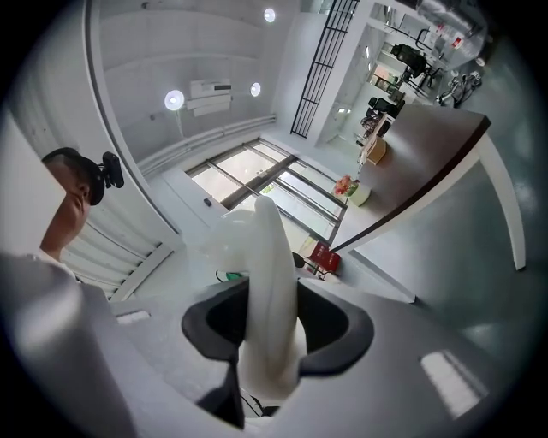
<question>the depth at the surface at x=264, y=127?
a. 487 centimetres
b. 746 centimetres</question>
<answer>a. 487 centimetres</answer>
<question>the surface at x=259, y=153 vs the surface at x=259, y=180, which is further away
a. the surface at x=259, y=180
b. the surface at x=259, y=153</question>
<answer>b. the surface at x=259, y=153</answer>
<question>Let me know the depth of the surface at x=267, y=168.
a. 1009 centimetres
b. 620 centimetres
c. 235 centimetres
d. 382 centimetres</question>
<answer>d. 382 centimetres</answer>
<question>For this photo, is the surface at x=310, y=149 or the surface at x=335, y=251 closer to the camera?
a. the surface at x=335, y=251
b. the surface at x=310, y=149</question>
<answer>a. the surface at x=335, y=251</answer>
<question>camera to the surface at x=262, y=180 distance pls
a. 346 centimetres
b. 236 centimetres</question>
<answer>a. 346 centimetres</answer>
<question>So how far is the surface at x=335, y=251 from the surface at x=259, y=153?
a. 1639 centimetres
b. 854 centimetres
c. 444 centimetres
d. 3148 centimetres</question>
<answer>c. 444 centimetres</answer>
